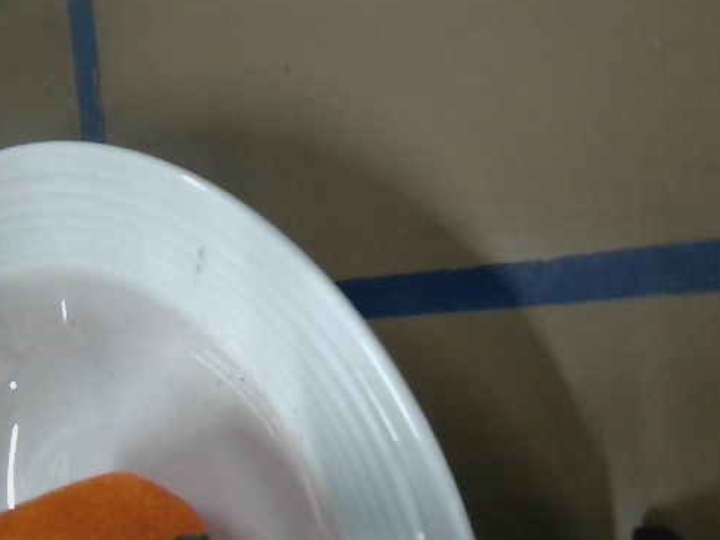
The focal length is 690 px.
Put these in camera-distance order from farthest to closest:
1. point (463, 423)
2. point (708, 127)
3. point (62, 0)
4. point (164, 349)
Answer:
point (62, 0)
point (164, 349)
point (463, 423)
point (708, 127)

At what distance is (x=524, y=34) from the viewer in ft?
0.477

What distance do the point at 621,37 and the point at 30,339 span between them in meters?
0.167

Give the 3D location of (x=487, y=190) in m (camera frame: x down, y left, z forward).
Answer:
(-0.017, -0.028, 0.150)

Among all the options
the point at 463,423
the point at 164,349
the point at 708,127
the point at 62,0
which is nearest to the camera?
the point at 708,127

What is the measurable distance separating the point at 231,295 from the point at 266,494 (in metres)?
0.056

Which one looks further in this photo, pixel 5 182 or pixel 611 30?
pixel 5 182

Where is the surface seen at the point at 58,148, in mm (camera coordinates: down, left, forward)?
(-28, 71, 163)

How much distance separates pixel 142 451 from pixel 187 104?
3.78 inches

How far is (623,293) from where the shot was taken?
0.452ft

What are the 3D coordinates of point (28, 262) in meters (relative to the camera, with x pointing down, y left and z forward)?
(-0.002, 0.086, 0.179)

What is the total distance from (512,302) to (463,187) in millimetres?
28

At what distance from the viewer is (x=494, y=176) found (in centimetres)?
14.9

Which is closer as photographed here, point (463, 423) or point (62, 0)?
point (463, 423)

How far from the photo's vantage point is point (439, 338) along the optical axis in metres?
0.155

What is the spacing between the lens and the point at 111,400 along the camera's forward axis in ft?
0.629

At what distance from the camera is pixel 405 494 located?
0.418ft

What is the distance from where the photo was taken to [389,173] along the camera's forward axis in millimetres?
160

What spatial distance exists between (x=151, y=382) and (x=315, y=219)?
6.3 centimetres

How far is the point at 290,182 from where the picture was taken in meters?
0.172

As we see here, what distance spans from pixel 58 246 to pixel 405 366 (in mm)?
91

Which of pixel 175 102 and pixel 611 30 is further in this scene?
pixel 175 102

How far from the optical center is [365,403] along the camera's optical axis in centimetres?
12.9
